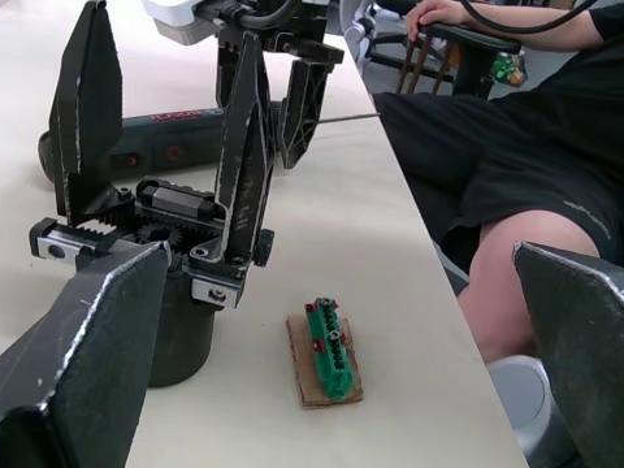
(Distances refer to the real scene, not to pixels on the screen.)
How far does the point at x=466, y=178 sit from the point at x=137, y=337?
about 91.7 centimeters
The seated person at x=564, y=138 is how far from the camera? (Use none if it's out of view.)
about 93.4 centimeters
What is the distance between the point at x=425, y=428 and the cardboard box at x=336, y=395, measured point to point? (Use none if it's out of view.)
none
